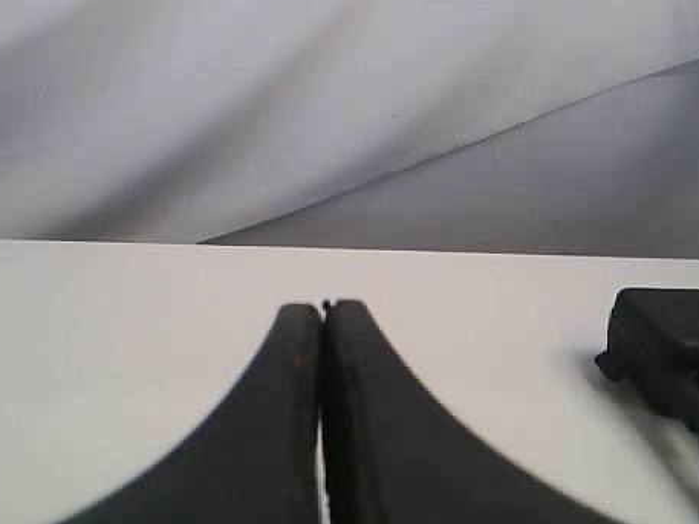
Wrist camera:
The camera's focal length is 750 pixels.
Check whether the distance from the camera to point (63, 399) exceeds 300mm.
Yep.
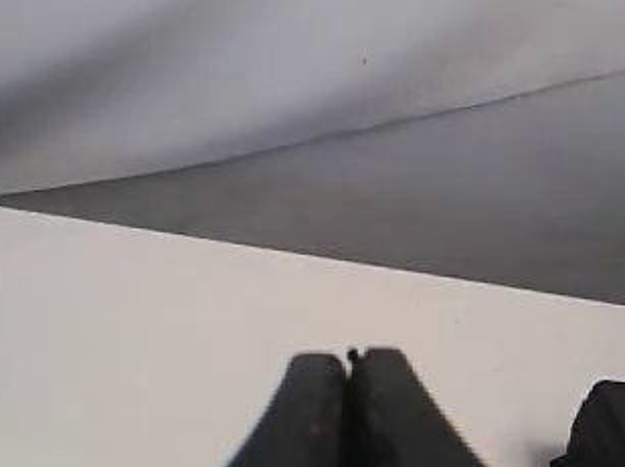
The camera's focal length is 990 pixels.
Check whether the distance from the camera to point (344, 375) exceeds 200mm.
Nope.
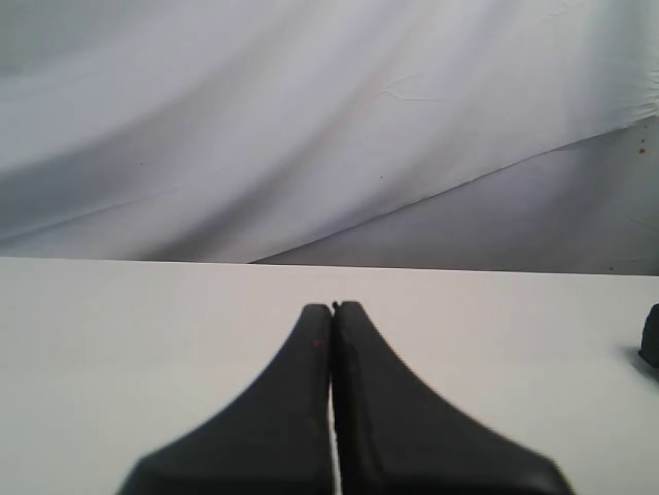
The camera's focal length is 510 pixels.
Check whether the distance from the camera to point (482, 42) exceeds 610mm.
Yep.
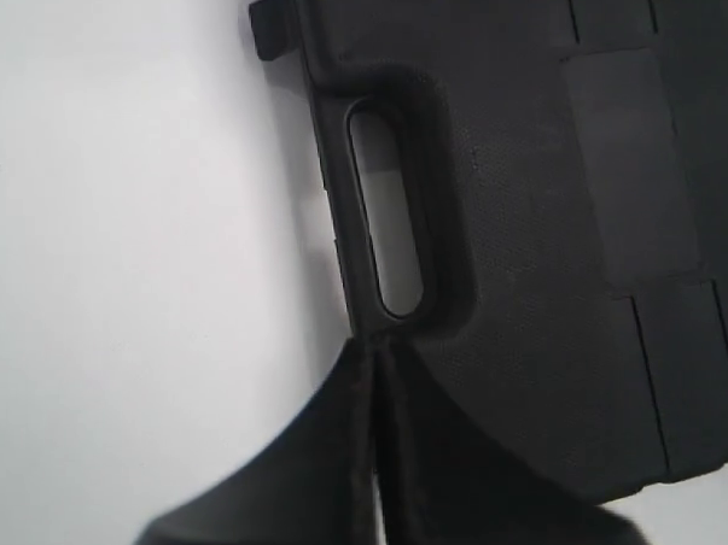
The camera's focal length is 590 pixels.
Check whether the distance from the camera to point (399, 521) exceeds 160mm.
Nope.
